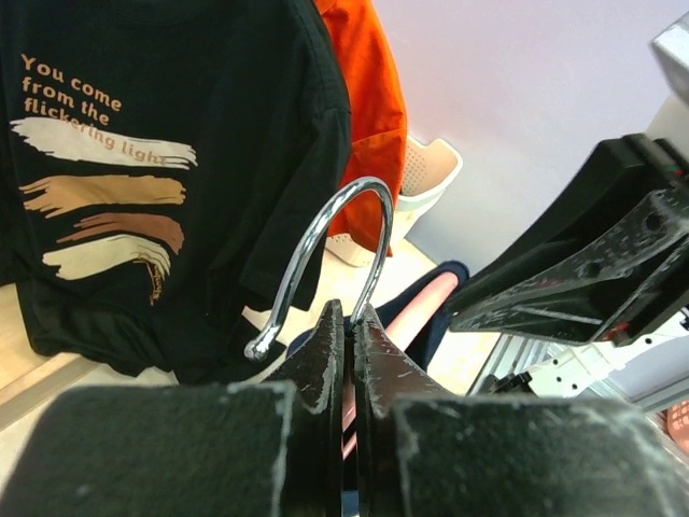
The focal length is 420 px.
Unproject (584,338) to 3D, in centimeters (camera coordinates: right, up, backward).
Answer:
(13.1, -4.4, -23.4)

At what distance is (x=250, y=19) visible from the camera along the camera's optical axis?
0.29 meters

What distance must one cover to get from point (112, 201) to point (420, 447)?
0.52 meters

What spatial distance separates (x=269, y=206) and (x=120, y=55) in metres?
0.17

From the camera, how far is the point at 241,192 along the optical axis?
37.6cm

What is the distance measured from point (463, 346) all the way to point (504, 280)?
58.1 centimetres

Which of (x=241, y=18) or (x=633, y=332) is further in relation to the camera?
(x=241, y=18)

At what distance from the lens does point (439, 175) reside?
32.90 inches

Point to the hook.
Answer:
(303, 252)

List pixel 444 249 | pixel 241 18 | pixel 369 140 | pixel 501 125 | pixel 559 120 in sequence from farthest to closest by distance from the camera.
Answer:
pixel 444 249
pixel 501 125
pixel 559 120
pixel 369 140
pixel 241 18

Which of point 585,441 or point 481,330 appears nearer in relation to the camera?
point 585,441

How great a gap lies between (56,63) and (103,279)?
25.8 centimetres

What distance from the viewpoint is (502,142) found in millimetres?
762

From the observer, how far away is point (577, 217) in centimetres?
20.5

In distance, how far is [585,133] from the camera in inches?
26.86

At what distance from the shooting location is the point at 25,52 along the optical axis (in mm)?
358

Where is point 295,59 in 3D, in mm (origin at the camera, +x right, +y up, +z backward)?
(-38, 140, -293)

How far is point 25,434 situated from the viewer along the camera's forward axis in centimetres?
45.0
